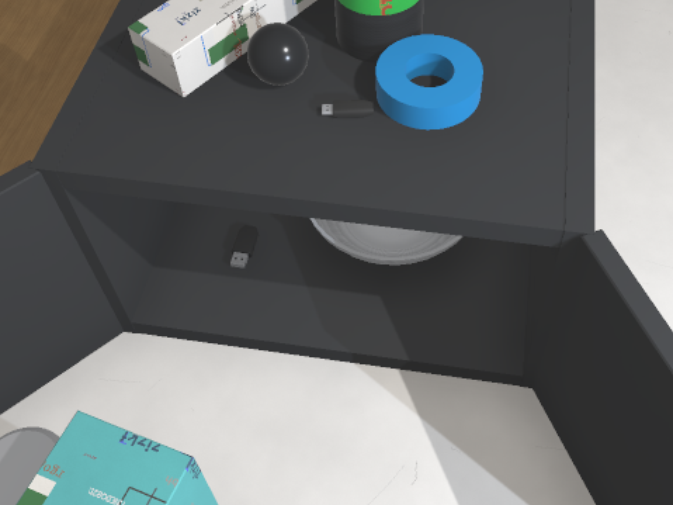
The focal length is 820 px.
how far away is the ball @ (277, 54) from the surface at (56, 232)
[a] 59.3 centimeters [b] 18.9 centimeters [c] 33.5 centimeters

[b] 18.9 centimeters

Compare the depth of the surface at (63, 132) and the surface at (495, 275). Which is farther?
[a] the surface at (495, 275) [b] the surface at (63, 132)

[a] the surface at (495, 275)

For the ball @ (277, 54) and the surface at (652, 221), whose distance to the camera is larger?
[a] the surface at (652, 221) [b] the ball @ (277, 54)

[a] the surface at (652, 221)

